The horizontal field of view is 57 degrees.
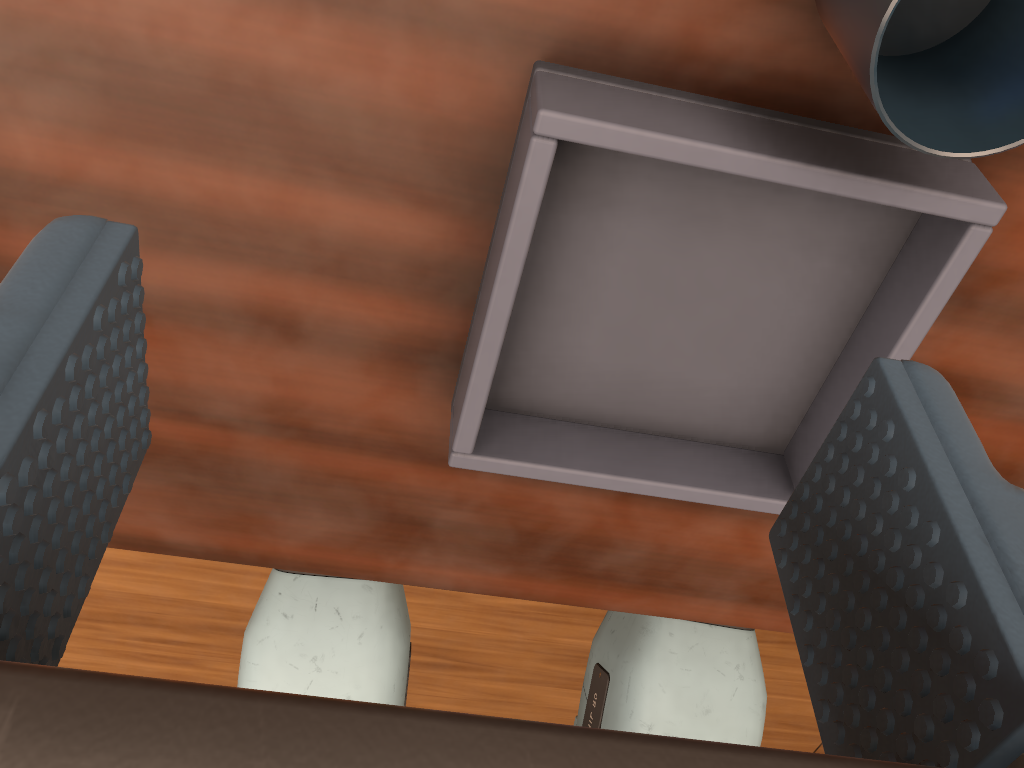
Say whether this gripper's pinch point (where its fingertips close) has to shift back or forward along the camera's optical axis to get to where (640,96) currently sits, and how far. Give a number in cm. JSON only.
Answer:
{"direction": "forward", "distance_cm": 21.9}

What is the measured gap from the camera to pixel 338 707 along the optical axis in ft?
0.212

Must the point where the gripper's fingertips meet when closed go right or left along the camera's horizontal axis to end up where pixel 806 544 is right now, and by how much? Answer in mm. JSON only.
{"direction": "right", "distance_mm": 44}

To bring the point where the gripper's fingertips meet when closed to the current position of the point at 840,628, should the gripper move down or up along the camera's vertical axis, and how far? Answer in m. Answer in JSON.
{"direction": "down", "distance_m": 0.030}

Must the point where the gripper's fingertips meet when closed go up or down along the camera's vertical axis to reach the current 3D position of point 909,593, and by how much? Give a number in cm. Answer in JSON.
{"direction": "down", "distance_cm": 2.2}

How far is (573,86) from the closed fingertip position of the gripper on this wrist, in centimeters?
24.1

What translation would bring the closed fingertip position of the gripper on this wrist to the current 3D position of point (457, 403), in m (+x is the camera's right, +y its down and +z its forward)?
(-0.023, 0.007, 0.307)

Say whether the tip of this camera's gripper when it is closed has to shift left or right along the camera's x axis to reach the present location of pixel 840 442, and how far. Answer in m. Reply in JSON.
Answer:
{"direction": "right", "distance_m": 0.048}

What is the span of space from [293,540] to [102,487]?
0.437 m

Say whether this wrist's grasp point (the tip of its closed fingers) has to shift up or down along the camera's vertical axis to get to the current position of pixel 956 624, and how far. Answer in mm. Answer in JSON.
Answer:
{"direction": "down", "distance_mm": 23}

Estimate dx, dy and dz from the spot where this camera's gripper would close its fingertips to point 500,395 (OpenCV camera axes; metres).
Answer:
(-0.004, 0.003, 0.324)

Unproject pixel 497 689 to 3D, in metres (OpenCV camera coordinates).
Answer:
(-0.031, 0.655, 2.027)

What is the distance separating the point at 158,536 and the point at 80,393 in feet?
1.539

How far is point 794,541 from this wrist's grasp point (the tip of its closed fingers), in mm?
49

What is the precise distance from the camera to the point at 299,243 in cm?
40.7

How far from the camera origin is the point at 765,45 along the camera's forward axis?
0.352m

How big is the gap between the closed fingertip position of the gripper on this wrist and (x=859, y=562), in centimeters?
5.2

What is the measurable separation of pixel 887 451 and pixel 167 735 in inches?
3.60

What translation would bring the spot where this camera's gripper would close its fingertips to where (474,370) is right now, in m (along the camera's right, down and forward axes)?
(-0.014, -0.008, 0.268)

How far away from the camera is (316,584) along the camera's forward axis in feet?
2.533
